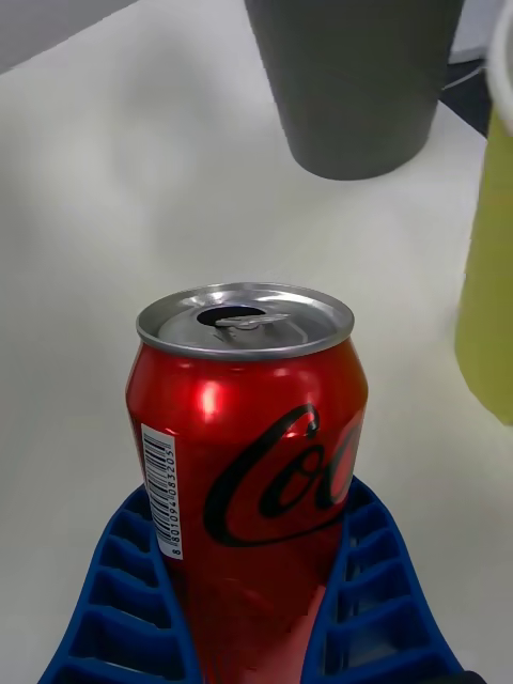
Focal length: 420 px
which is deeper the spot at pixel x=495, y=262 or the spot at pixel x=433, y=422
the spot at pixel x=433, y=422
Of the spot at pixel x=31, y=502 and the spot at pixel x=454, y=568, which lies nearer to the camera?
the spot at pixel x=454, y=568
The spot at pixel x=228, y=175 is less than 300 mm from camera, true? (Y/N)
N
